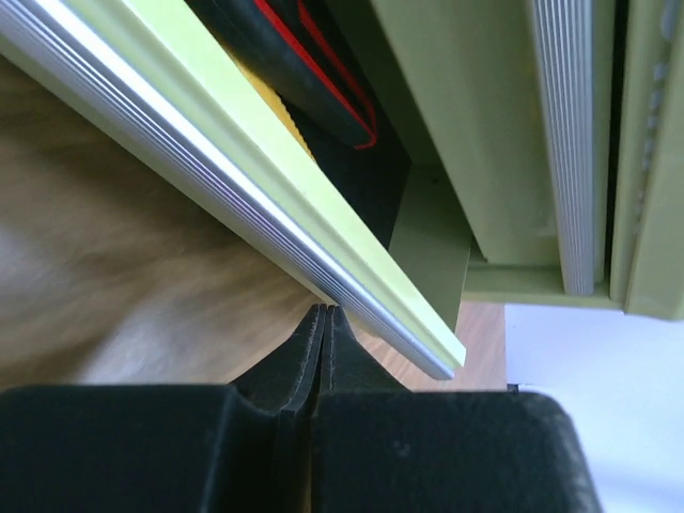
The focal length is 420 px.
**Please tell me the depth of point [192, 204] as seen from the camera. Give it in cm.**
Estimated at 16.4 centimeters.

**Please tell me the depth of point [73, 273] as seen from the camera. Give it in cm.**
Estimated at 12.6 centimeters.

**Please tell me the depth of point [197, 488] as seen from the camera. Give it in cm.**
Estimated at 3.3 centimeters.

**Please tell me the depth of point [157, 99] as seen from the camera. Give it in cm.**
Estimated at 7.6 centimeters.

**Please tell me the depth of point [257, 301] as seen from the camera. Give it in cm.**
Estimated at 19.6 centimeters.

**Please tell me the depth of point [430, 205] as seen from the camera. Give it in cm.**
Estimated at 26.5 centimeters.

